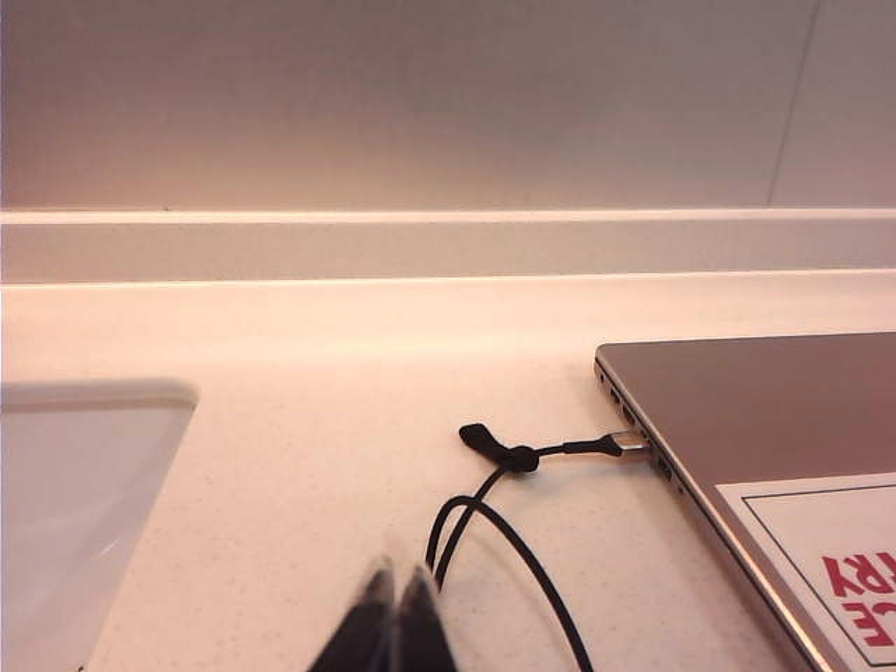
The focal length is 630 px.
remaining gripper advance to the white-and-red sticker at (833, 562) ... 97 mm
TCP lateral offset to the laptop at (756, 422) ... Right by 150 mm
the white-and-red sticker at (833, 562) offset left or right of the gripper ... Right by 141 mm
approach-axis distance from the jaw tips to the laptop at (756, 422) ... 186 mm
